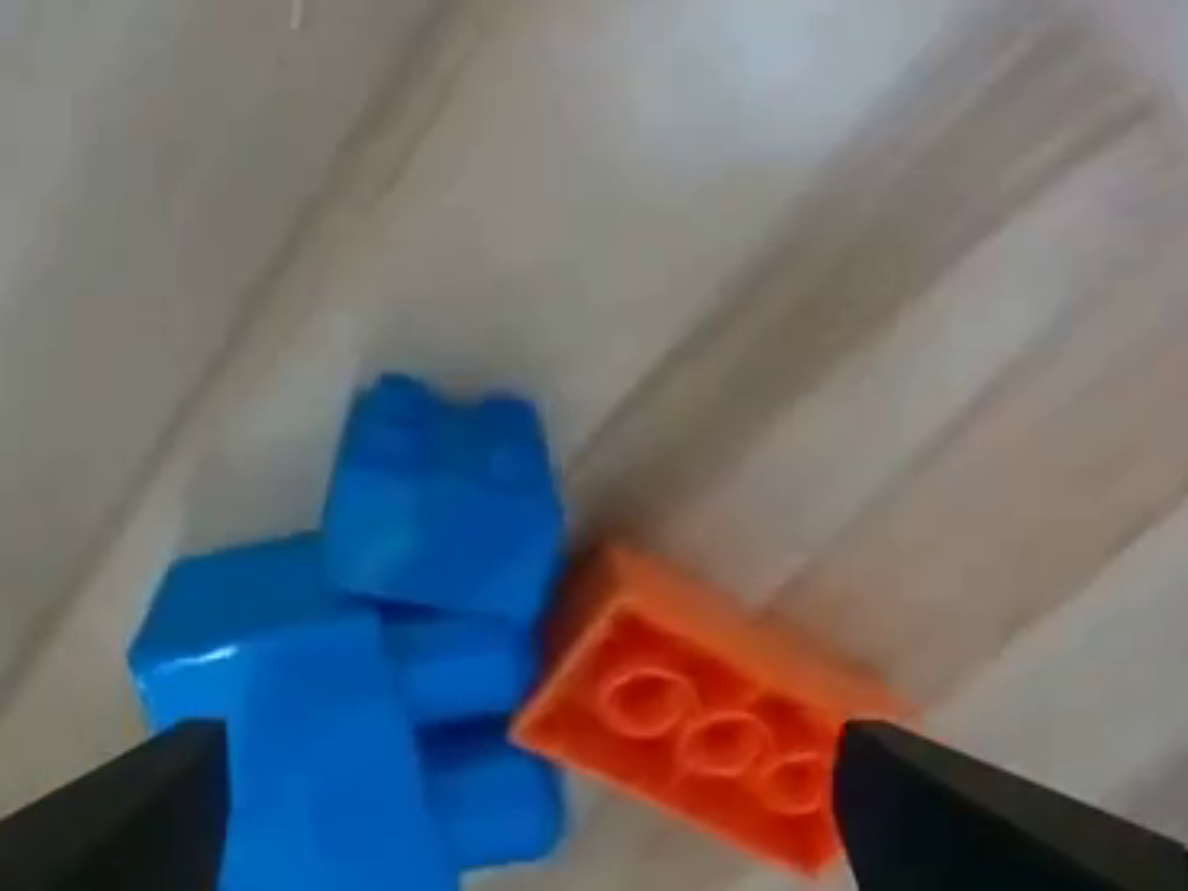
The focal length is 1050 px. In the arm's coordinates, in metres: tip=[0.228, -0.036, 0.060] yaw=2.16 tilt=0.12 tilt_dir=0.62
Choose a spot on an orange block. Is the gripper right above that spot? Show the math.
Orange block: at (708, 731)
Where the gripper would land: (514, 583)
Gap right in the picture ~ 0.033 m
Gap up in the picture ~ -0.032 m
Picture right, in the arm's axes = (cos(yaw), sin(yaw)) = (cos(2.16), sin(2.16)) = (-0.556, 0.831)
Picture up, in the arm's axes = (-sin(yaw), cos(yaw)) = (-0.831, -0.556)
Move = gap right * picture right + gap up * picture up = 0.033 * (-0.556, 0.831) + (-0.032) * (-0.831, -0.556) = (0.008, 0.045) m
New position = tip + move = (0.228, -0.036) + (0.008, 0.045) = (0.236, 0.009) m
Length of the move = sqrt(0.008**2 + 0.045**2) = 0.046 m
Lined up (within 0.02 m)? 0.046 >= 0.02, so no
